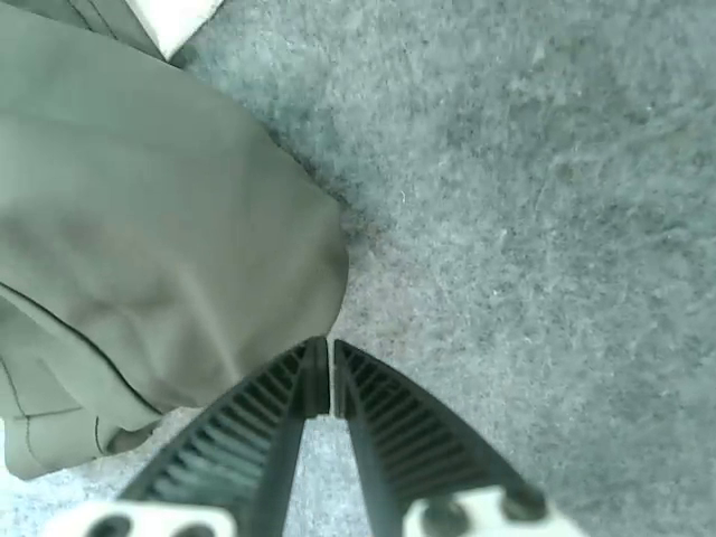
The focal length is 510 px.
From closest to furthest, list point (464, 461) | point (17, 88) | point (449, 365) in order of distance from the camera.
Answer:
point (464, 461)
point (17, 88)
point (449, 365)

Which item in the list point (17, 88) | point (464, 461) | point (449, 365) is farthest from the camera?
point (449, 365)

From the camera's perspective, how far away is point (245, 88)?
18.4 cm

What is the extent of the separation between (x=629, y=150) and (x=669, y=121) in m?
0.02

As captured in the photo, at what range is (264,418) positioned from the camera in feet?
0.33

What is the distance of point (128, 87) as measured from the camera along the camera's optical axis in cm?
15.3

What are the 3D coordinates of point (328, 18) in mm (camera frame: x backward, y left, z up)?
(-177, 6, 85)

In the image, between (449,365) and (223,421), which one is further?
(449,365)

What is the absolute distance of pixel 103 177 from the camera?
138 mm

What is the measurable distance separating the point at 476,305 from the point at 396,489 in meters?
0.12

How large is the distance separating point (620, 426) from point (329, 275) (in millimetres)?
140

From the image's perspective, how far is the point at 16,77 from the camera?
14.6 cm

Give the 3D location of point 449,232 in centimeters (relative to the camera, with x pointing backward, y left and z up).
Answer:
(-19.4, -3.9, 1.2)

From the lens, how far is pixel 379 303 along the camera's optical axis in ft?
0.66

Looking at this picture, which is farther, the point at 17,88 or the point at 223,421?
the point at 17,88

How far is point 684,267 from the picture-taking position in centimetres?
19.3

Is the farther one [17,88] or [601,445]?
[601,445]

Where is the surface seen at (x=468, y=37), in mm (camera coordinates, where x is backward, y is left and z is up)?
(-175, -41, 77)

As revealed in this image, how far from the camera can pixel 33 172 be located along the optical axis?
134 millimetres

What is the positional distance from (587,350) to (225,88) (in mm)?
171

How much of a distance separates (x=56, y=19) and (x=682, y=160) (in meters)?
0.22

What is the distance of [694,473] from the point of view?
0.21 m

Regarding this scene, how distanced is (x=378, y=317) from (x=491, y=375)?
51 millimetres
